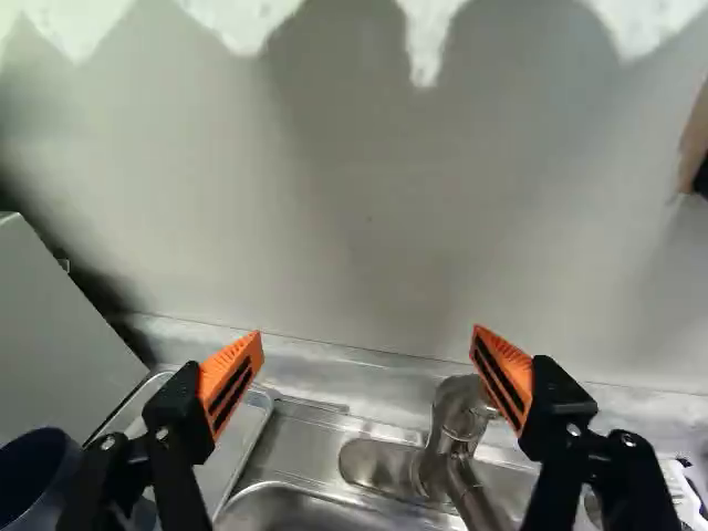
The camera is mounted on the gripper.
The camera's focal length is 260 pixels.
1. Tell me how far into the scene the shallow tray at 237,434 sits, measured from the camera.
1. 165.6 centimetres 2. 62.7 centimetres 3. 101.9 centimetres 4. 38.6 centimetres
4
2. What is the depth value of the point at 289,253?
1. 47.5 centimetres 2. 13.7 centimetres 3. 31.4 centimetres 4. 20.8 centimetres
3
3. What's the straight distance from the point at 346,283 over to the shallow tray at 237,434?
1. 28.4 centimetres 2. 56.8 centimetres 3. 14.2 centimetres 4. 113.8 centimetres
1
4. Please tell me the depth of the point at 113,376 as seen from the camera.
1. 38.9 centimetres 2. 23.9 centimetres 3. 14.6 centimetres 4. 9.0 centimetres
1
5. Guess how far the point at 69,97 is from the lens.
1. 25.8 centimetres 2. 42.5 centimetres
1
